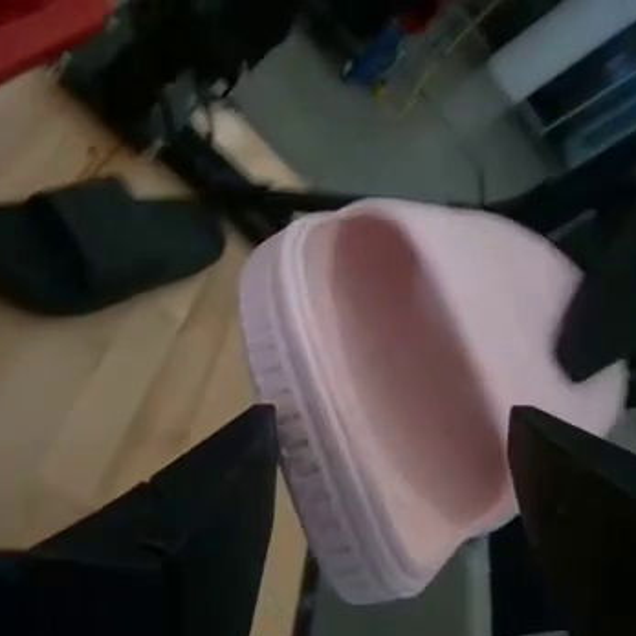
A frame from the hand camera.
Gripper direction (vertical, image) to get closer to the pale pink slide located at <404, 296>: up.
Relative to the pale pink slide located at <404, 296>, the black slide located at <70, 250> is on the left in the image.
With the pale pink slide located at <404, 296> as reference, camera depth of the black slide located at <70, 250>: farther.
